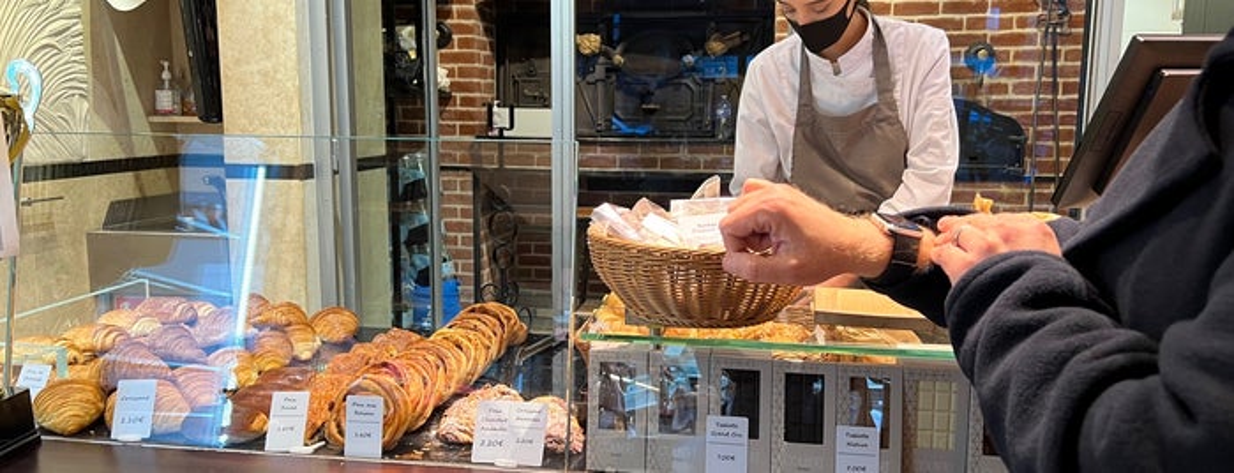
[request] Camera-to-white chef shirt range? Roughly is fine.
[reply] Approx. 2.7 metres
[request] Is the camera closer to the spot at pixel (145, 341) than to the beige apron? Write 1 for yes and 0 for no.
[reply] 1
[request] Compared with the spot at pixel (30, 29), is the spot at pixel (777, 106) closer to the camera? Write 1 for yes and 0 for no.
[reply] 1
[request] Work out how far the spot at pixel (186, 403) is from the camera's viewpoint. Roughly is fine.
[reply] Approx. 1.6 metres
